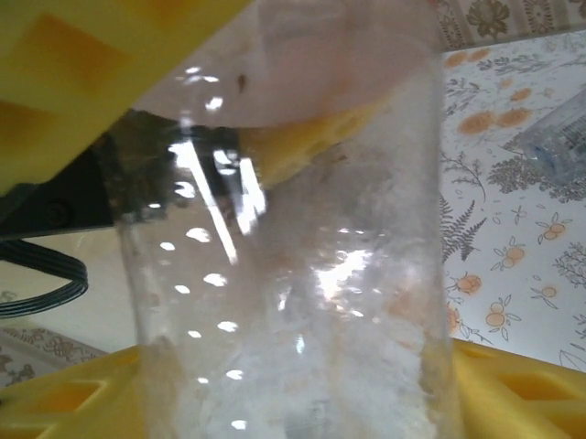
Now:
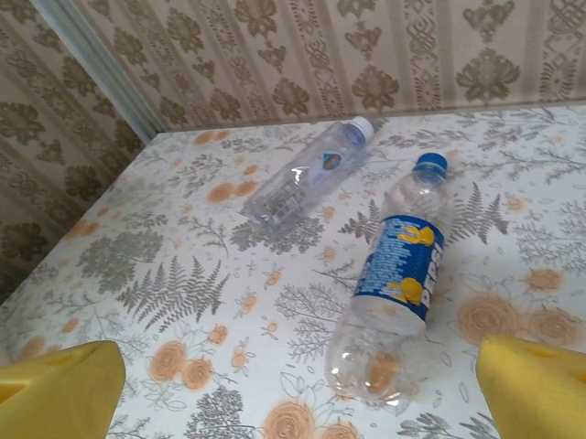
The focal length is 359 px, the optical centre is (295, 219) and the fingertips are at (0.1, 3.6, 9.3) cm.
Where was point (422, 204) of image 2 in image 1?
out of view
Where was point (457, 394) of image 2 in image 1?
out of view
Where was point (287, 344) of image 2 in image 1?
[574, 318]
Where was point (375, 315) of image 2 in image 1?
out of view
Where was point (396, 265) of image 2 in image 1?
out of view
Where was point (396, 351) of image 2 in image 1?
out of view
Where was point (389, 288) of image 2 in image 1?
out of view
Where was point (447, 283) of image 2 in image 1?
out of view
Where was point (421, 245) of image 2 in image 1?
out of view
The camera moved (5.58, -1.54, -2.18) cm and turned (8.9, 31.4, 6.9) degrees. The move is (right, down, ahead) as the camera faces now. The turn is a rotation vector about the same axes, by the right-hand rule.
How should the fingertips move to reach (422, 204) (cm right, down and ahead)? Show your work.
Match in image 1: out of view, so can't triangulate
Depth by eye ≈ 31.7 cm
Right of the camera = (x - centre x) × depth / focal length = (422 - 295) × 31.7 / 359 = 11.2 cm
Down from the camera = (y - centre y) × depth / focal length = (204 - 219) × 31.7 / 359 = -1.3 cm
Offset = (right, down, depth) - fingertips = (11.2, -1.3, 31.7) - (0.1, 3.6, 9.3) = (11.1, -4.9, 22.4) cm
Between the fingers? no
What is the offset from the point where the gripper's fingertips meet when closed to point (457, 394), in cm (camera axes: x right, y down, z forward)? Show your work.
Match in image 1: out of view, so can't triangulate
Depth by eye ≈ 24.5 cm
Right of the camera ≈ 11.2 cm
Down from the camera ≈ 12.2 cm
Offset = (right, down, depth) - fingertips = (11.2, 12.2, 24.5) - (0.1, 3.6, 9.3) = (11.1, 8.6, 15.2) cm
Between the fingers? no
